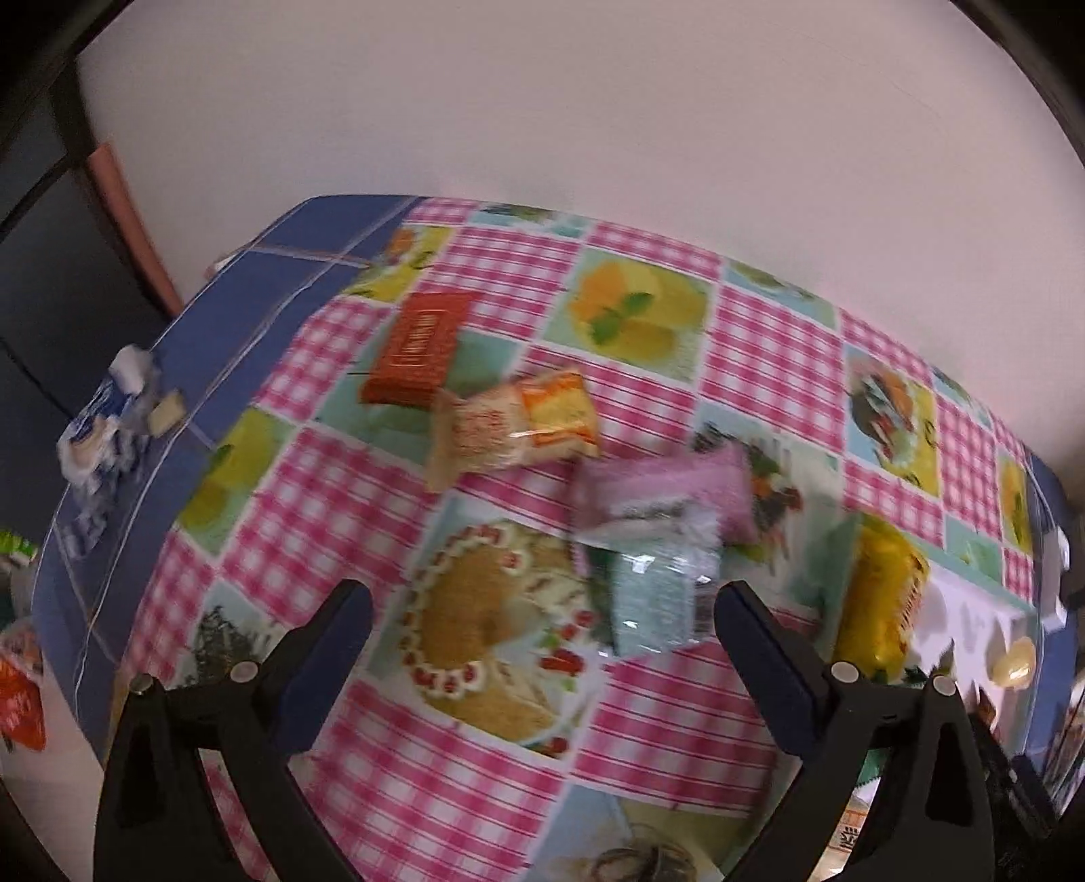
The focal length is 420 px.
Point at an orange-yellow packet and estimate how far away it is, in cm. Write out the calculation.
Location: (516, 425)
Edge pixels: (431, 443), (593, 405)
Span in pixels = sqrt((593 - 431)**2 + (443 - 405)**2) = 166 px
Real span ~ 9.2 cm
Depth = focal length * real span / span in pixels = 420 * 9.2 / 166 = 23.3 cm
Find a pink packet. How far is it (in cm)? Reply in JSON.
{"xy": [668, 486], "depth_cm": 20.0}
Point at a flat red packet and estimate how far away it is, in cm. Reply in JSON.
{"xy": [424, 347], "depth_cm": 27.4}
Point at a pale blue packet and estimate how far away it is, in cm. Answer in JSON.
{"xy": [652, 598], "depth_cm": 17.4}
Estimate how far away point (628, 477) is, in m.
0.204
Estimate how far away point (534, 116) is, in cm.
28.6
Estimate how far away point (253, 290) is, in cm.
34.5
